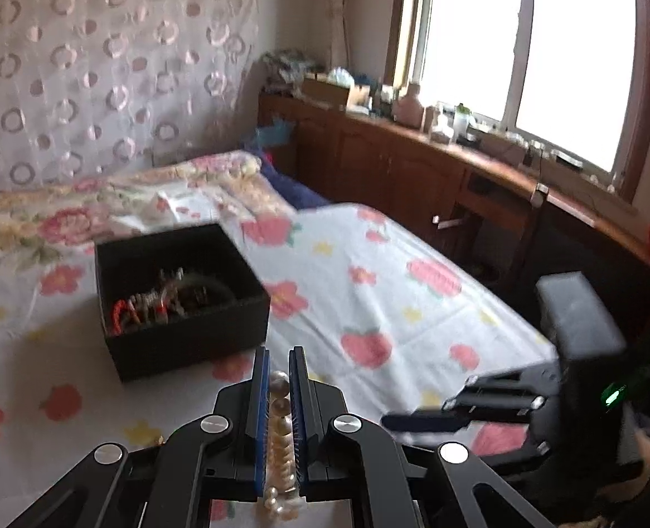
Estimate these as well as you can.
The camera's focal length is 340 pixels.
The point at (236, 196) or the point at (145, 165): which one is nearer the camera? point at (236, 196)
I'm wondering how far the point at (286, 87) is from the point at (496, 235). Measure in cm. Round it. Just the number. 151
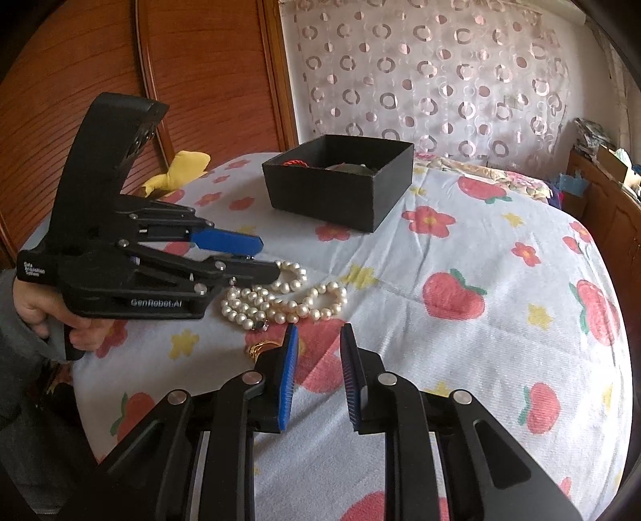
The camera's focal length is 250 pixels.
The point at (527, 211) or the point at (390, 422): which one is nearer the camera? point at (390, 422)
I'm wondering how far the point at (527, 211) is from the point at (335, 253). Measure in cm. Round it. Just the number. 26
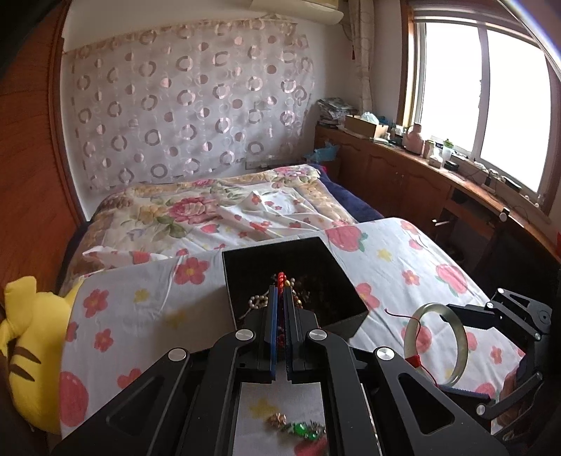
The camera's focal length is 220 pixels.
The point at (263, 181) or the point at (258, 113): which one is nearer the camera? point at (263, 181)
I'm wondering how far the point at (405, 243) is from the point at (263, 181). Measure in cm. Round it. Just the number. 99
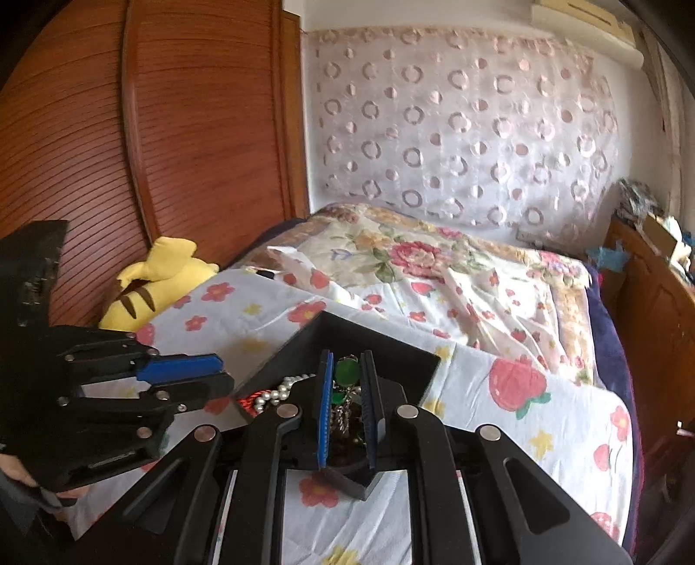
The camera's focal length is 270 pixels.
The point at (545, 141) or the point at (386, 464): which one is nearer the camera? point at (386, 464)
I'm wondering how far the point at (139, 277) is from the point at (388, 197). Measure in cm. Round it. Just the number. 181
